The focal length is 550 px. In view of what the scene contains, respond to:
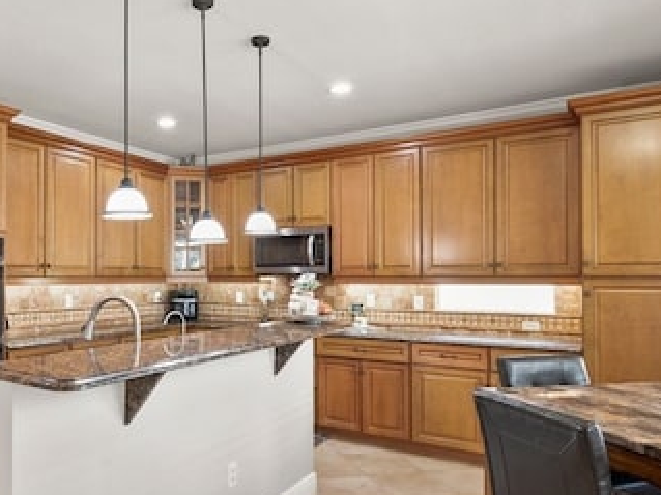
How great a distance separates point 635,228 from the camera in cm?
400

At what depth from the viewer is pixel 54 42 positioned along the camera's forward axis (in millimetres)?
2856

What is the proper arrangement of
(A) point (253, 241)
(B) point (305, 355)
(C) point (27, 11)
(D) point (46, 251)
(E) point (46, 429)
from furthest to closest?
1. (A) point (253, 241)
2. (D) point (46, 251)
3. (B) point (305, 355)
4. (C) point (27, 11)
5. (E) point (46, 429)

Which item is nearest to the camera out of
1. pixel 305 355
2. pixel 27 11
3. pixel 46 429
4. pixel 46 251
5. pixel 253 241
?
pixel 46 429

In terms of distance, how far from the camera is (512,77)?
13.4 feet

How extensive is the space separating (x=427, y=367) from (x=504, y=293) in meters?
1.01

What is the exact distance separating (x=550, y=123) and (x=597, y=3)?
151 centimetres

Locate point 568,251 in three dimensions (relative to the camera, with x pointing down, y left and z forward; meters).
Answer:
(0.04, -1.62, 4.41)

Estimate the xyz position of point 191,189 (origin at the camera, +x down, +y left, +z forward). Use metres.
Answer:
(-0.60, 1.47, 5.56)

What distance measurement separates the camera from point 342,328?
4.63 metres

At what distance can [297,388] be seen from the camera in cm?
332

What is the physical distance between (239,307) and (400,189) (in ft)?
6.91

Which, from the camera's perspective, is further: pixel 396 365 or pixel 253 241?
pixel 253 241

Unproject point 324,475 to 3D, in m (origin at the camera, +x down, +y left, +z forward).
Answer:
(1.61, 0.08, 3.90)

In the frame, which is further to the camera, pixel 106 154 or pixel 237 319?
pixel 237 319

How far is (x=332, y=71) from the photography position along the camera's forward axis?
369 cm

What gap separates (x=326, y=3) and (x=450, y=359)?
9.12ft

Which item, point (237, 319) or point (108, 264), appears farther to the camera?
point (237, 319)

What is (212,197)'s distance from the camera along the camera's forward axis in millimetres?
5633

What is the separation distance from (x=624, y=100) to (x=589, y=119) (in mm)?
207

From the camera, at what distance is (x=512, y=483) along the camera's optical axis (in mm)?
1937

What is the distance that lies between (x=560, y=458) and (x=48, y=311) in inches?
162

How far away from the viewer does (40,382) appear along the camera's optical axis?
4.77 feet
